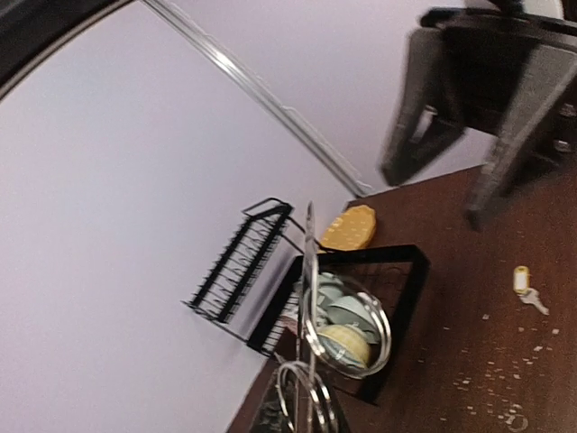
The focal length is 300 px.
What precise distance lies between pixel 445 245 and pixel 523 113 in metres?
0.518

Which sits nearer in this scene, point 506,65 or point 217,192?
point 506,65

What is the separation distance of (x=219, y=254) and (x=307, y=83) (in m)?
0.492

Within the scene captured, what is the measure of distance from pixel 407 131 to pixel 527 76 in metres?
0.056

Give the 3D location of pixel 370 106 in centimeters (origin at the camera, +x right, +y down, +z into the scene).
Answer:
(18.2, -29.4, 70.3)

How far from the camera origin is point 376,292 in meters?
0.591

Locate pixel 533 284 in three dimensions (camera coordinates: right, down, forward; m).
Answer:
(0.350, 0.088, 0.351)

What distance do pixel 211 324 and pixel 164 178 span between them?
36.5cm

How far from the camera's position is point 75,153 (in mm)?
549

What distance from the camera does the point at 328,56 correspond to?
0.636 metres

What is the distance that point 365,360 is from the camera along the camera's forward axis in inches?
17.20

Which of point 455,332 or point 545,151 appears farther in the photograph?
point 455,332

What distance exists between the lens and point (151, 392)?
22.50 inches

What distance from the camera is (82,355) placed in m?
0.505

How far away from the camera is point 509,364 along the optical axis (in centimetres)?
30.9

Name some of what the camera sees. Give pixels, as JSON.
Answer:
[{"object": "keyring", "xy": [521, 280]}]

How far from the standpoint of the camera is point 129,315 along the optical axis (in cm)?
58.1

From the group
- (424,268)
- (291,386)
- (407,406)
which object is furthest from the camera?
(424,268)
